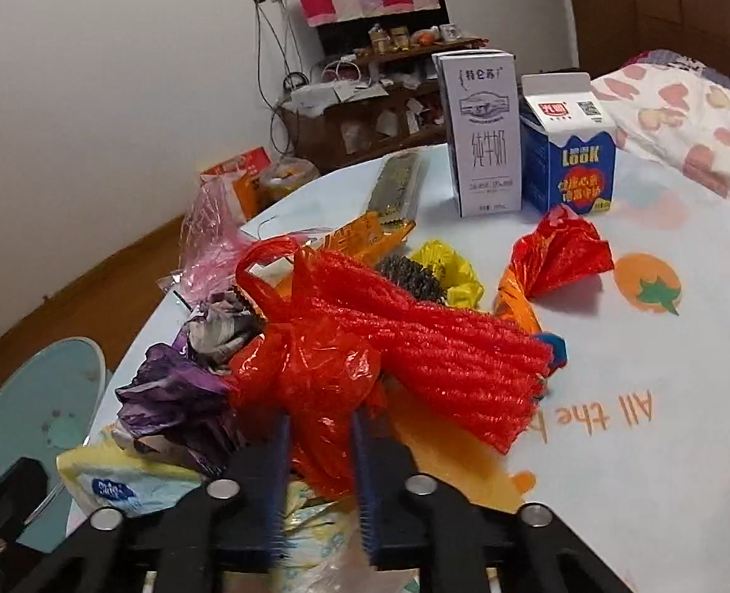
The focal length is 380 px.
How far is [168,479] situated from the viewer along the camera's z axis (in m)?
0.115

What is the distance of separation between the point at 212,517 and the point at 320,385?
5.2cm

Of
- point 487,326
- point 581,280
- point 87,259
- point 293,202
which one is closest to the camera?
point 487,326

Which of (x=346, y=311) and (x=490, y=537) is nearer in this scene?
(x=490, y=537)

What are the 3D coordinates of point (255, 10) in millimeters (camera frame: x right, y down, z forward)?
(-497, -1486, 1511)

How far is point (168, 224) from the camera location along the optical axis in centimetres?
182.6

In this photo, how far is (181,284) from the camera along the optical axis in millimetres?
231

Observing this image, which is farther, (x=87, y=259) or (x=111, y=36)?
(x=87, y=259)

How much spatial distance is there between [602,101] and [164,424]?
982 mm

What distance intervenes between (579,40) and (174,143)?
3937 mm

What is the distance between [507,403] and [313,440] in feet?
0.234

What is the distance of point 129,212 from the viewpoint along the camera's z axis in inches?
66.36

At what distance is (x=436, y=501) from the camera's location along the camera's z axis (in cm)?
6.7

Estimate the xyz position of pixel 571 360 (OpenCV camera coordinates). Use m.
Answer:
(0.113, 0.032, 0.185)

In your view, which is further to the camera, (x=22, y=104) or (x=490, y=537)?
(x=22, y=104)

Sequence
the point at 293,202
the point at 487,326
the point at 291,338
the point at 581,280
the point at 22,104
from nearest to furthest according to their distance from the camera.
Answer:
1. the point at 291,338
2. the point at 487,326
3. the point at 581,280
4. the point at 293,202
5. the point at 22,104

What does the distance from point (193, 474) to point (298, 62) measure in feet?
7.064

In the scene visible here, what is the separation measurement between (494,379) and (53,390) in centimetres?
44.3

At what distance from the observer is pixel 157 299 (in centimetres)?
144.3

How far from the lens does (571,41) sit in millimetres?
2863

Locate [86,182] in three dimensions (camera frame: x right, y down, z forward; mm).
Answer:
(-1346, -597, 1470)

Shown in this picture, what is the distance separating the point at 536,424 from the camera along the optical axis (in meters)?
0.164

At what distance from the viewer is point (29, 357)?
52.66 inches
